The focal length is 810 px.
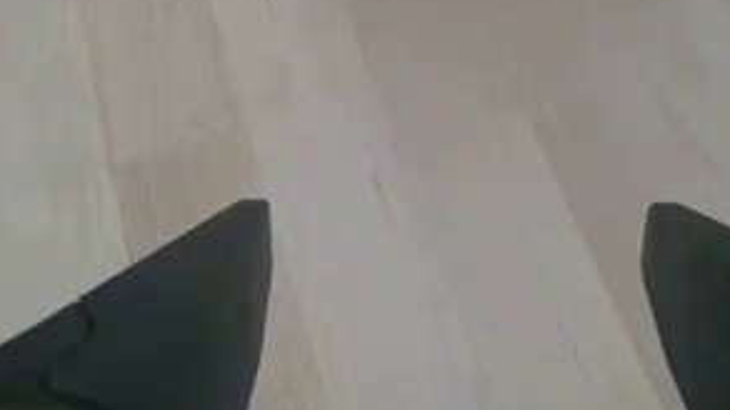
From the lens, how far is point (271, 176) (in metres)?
0.27

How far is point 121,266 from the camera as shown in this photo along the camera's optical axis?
260mm

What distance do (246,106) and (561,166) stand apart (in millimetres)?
110

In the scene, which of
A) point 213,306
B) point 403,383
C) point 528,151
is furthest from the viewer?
point 528,151

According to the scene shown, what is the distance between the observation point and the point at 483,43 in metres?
0.29

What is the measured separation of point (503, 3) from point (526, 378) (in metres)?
0.14

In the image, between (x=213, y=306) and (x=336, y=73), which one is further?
(x=336, y=73)

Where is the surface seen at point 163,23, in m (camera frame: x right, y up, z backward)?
(-0.074, 0.067, -0.297)

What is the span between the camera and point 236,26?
0.971ft

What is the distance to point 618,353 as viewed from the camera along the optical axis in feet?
0.82

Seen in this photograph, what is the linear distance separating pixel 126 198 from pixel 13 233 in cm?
3.6

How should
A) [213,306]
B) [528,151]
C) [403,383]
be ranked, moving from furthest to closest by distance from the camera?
[528,151], [403,383], [213,306]

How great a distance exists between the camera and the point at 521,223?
26.5 cm

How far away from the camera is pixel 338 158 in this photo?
0.27m

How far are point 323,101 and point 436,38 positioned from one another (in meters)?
0.05

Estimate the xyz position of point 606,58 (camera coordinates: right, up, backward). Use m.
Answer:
(0.089, 0.054, -0.290)

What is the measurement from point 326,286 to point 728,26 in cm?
18.0

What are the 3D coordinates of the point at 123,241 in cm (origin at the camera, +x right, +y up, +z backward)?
(-7.6, -1.1, -26.4)

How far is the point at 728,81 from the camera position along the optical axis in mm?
287

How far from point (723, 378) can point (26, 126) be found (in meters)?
0.25

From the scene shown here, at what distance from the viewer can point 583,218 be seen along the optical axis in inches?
10.48

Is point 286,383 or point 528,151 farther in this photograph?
point 528,151
